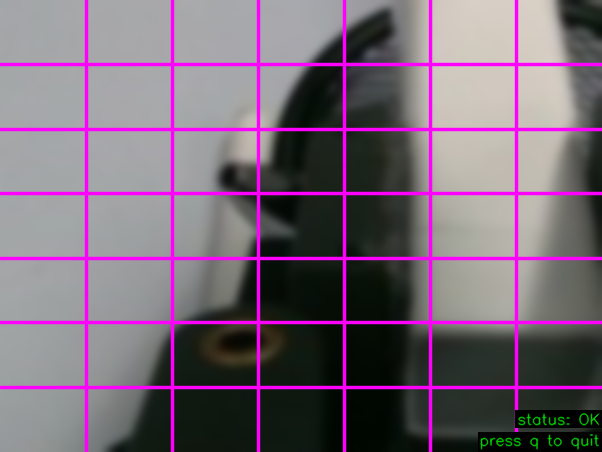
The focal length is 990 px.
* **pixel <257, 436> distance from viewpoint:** 2.5 inches
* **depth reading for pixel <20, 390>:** 9.6 inches
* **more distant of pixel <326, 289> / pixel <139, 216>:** pixel <139, 216>
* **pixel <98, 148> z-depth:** 11.2 inches
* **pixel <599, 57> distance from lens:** 7.4 inches
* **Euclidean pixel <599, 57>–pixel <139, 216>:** 5.3 inches
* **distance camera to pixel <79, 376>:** 9.7 inches
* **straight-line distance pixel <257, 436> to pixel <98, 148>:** 9.0 inches
